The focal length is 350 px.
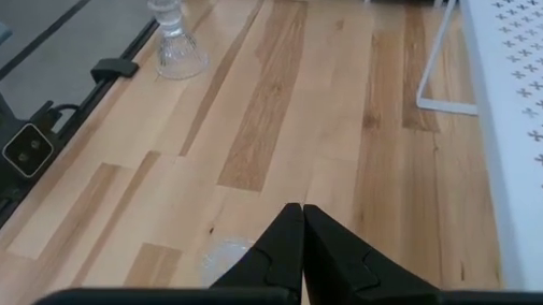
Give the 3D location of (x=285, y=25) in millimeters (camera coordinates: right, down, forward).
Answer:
(21, -191, 530)

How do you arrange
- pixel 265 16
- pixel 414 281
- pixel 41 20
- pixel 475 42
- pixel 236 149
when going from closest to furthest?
pixel 414 281 < pixel 475 42 < pixel 236 149 < pixel 265 16 < pixel 41 20

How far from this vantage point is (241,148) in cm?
37.8

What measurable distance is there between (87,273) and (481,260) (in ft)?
1.090

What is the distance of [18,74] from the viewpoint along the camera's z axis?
6.160 ft

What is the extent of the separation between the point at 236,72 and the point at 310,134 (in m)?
0.144

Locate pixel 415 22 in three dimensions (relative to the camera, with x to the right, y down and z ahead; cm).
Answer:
(21.3, -19.3, 52.1)

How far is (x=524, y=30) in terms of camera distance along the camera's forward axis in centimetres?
23.0

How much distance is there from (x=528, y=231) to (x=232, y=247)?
221 millimetres

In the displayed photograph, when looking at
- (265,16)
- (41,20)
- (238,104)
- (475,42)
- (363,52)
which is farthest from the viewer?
(41,20)

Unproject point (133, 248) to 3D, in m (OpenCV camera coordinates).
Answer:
(-0.122, 0.085, 0.307)

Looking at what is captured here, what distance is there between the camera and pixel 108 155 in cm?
37.8

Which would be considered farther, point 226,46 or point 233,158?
point 226,46

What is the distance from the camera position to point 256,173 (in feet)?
1.168

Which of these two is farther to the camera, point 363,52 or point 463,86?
point 363,52

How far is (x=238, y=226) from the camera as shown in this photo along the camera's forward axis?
12.55 inches

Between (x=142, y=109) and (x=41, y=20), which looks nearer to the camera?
(x=142, y=109)

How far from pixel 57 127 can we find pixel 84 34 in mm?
2027

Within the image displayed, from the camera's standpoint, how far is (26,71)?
188.9 centimetres

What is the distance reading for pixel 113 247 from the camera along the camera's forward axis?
1.012 feet

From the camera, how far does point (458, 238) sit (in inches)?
11.95

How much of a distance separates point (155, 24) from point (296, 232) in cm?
54.3

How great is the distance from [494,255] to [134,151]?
1.172 feet
